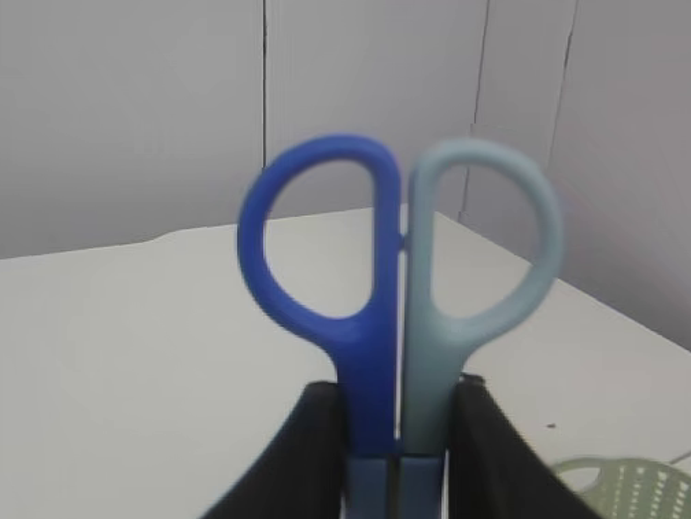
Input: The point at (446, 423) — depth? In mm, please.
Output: 112 millimetres.
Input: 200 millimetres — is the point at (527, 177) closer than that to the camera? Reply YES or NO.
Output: YES
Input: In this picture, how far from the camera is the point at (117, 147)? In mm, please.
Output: The depth is 914 millimetres.
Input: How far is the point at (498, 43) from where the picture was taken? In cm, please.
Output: That's 101.5 centimetres.
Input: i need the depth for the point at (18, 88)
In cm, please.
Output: Around 84.4 centimetres.
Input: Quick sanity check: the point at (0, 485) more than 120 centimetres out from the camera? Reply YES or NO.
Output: NO
